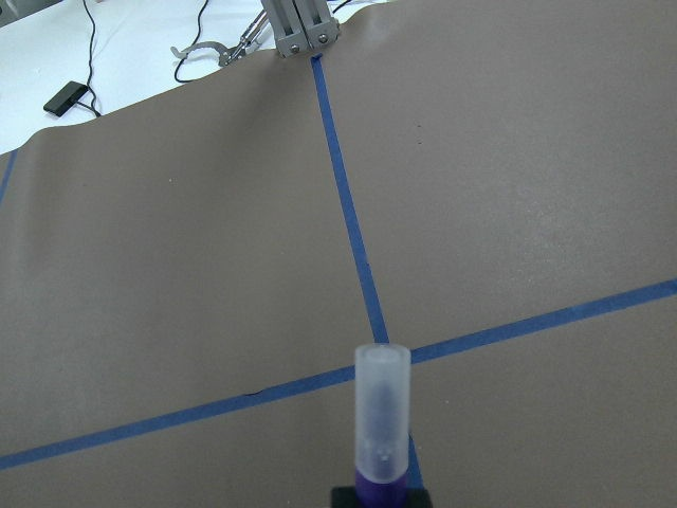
Looking at the surface at (x=517, y=388) and the surface at (x=458, y=257), the one further back is the surface at (x=458, y=257).
The surface at (x=635, y=360) is at a depth of 11.2 in.
The range from the camera to the surface at (x=447, y=312) is 13.1 in.
